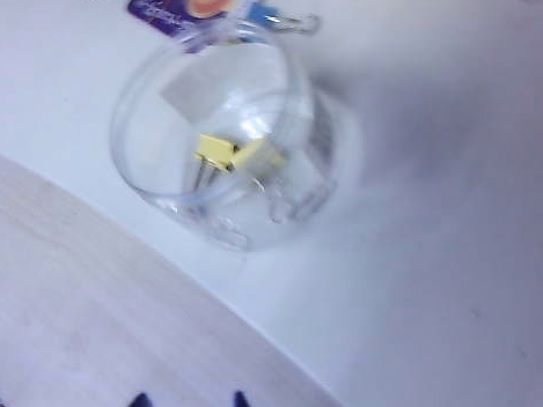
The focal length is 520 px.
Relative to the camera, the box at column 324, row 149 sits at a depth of 11 inches.
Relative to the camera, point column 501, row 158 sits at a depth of 10 inches.
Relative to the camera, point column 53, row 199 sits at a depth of 17 inches.
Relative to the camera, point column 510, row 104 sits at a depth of 10 inches.
